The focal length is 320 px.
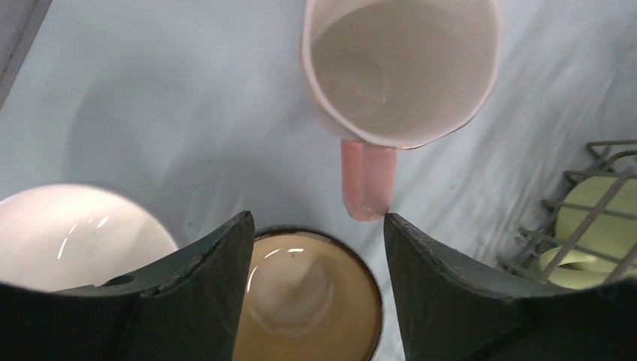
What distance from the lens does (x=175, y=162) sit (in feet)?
0.752

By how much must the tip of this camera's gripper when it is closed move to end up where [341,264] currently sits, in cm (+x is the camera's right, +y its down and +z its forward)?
(1.6, 3.5, 5.5)

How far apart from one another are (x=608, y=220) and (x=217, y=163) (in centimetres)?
26.2

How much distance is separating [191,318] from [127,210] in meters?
0.121

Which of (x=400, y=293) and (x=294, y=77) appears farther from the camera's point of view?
(x=294, y=77)

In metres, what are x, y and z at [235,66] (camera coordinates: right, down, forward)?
(-0.060, -0.081, 0.226)

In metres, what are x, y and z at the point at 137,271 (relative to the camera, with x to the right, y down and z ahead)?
(-0.048, 0.024, 0.084)

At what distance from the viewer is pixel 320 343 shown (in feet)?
0.754

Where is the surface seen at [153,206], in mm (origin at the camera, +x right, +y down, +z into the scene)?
(-120, 18, 231)

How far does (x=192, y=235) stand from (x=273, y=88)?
12.2cm

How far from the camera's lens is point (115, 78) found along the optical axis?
22.0 cm

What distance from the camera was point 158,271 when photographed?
0.268 feet

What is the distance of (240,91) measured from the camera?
0.749 feet

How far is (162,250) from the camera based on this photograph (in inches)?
7.07

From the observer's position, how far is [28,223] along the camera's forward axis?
16.9 centimetres

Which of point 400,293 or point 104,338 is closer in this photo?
point 104,338

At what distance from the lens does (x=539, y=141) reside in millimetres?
255

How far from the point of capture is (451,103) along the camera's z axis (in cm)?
14.6

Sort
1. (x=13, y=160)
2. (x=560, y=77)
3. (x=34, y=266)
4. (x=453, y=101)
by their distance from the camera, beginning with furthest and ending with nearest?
(x=560, y=77), (x=13, y=160), (x=34, y=266), (x=453, y=101)

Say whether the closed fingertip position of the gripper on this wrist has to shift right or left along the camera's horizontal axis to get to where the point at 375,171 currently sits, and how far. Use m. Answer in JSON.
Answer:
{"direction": "right", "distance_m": 0.028}

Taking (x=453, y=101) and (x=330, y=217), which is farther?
(x=330, y=217)

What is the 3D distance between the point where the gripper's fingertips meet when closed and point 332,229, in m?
0.099

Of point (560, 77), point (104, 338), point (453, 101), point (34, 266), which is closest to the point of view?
point (104, 338)

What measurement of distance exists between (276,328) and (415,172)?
0.157 m

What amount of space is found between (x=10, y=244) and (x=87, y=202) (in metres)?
0.043

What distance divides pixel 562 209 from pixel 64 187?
0.327 meters

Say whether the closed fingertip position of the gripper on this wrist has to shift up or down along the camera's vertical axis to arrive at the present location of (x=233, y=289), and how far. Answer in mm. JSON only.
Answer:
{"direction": "down", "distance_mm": 22}
